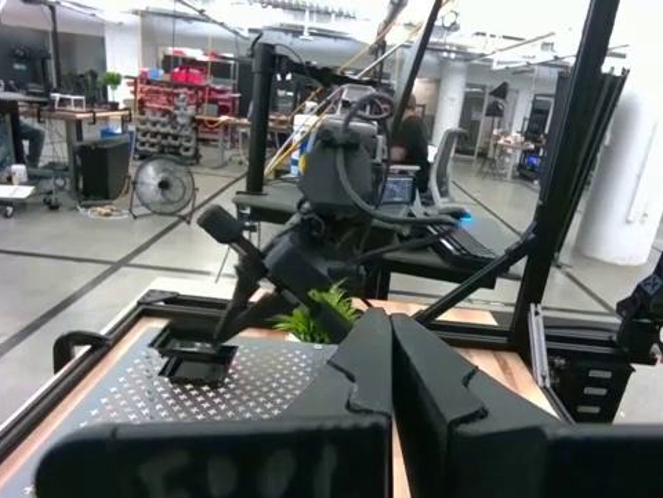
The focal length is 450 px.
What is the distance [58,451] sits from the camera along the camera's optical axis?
0.04 m

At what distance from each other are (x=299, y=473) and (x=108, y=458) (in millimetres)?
15

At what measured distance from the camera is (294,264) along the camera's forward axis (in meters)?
0.38

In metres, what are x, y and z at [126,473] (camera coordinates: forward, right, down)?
(0.037, -0.017, 0.018)

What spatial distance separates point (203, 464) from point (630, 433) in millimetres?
35

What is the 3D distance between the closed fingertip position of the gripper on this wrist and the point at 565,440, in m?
0.07

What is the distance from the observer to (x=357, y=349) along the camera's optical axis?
0.08m

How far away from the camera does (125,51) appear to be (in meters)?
5.05

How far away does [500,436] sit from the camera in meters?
0.05

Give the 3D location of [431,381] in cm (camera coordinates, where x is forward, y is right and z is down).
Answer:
(7.1, 1.6, 2.1)

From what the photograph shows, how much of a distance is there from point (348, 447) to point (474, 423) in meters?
0.03

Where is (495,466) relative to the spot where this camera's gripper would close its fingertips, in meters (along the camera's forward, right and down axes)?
(-0.061, 0.002, 0.004)

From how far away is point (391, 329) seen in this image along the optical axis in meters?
0.09

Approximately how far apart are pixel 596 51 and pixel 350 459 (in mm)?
713

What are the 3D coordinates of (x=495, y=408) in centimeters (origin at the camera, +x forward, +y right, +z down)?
(6.1, 2.3, 2.2)

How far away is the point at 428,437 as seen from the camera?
7.0 cm

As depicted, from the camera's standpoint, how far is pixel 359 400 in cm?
6.3

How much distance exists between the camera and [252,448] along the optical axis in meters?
0.04
